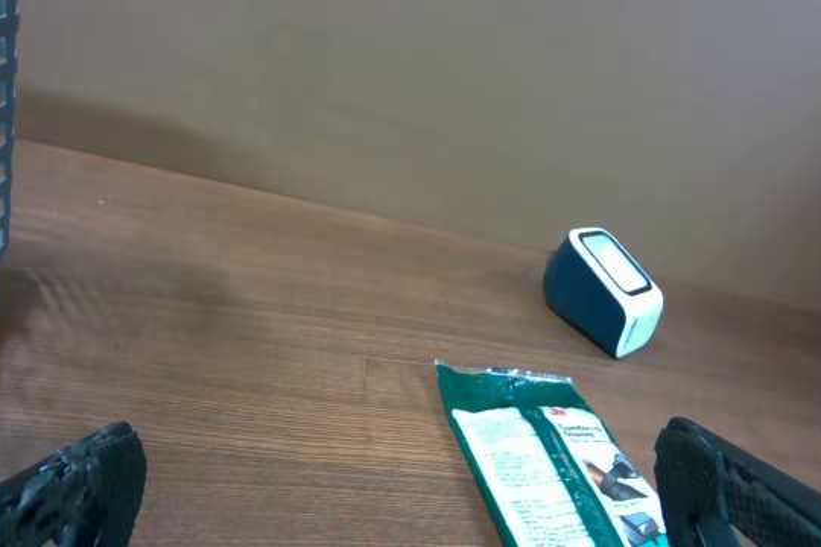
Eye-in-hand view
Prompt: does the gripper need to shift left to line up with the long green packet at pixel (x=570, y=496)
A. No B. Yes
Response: A.

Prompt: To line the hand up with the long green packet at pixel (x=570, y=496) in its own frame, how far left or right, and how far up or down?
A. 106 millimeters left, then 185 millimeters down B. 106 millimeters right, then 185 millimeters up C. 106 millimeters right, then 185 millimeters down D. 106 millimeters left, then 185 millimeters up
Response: C.

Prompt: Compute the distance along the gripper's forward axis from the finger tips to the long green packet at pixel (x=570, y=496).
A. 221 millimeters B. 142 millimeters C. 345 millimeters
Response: B.

